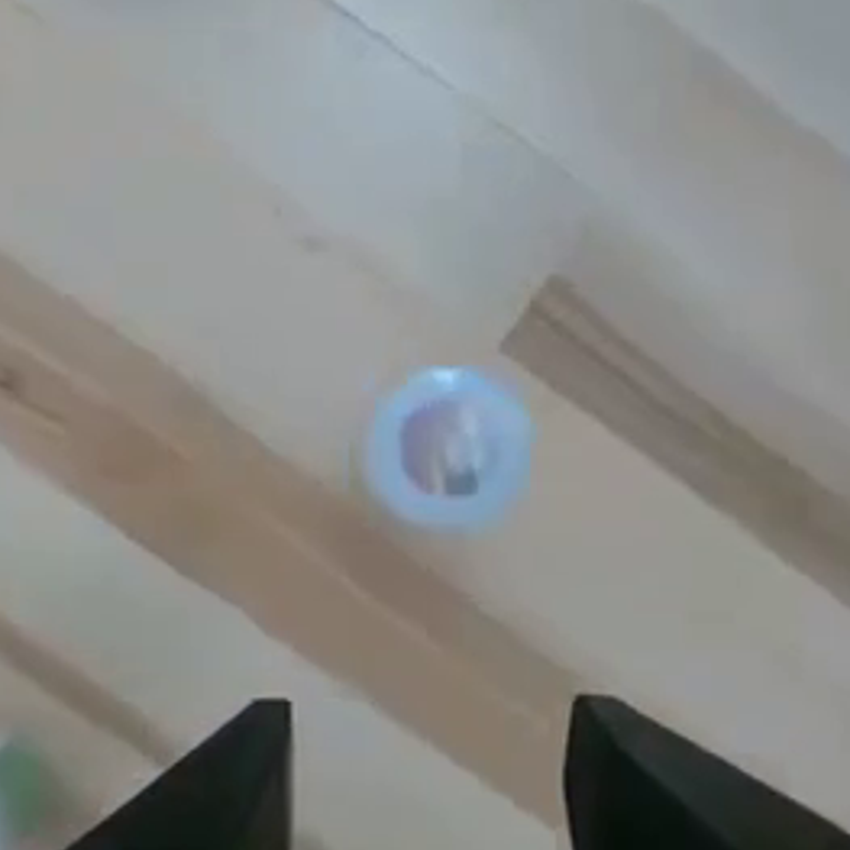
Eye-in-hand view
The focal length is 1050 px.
1. Grasp planning: width of the small translucent bluish-white medicine bottle @ (444, 447)?
That'd be about 4.1 cm.
2. the depth at the small translucent bluish-white medicine bottle @ (444, 447)?
Looks like 26.5 cm.
